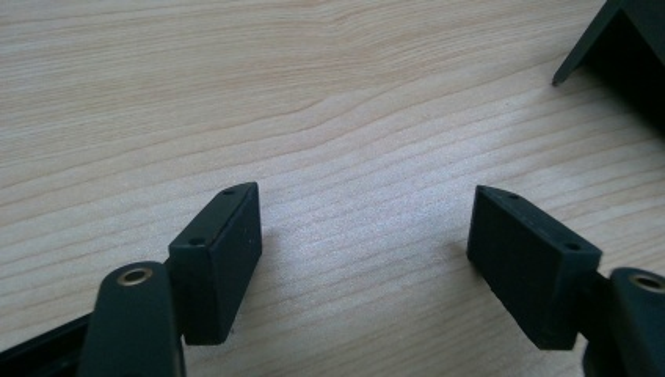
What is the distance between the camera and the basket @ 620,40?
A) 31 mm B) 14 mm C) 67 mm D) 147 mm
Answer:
D
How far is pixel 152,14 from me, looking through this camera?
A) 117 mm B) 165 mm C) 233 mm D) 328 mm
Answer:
B
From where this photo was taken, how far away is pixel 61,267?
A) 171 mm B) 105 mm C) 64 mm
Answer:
B
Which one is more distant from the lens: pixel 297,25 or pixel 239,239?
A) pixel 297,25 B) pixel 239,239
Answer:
A
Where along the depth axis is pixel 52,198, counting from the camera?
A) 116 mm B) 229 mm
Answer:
A
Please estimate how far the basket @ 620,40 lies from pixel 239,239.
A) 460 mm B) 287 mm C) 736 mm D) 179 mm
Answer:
D
